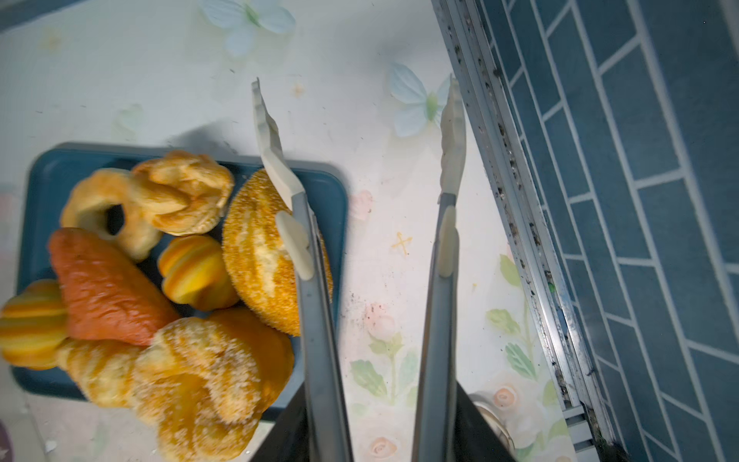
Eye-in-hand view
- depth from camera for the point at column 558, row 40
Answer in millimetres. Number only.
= 246
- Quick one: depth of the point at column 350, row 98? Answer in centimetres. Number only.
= 31.1
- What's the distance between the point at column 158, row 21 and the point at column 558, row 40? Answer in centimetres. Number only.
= 44.2
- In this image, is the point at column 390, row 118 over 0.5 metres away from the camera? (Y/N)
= N.
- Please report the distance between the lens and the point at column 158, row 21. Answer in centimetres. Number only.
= 31.1
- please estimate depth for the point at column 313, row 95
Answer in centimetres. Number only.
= 31.2
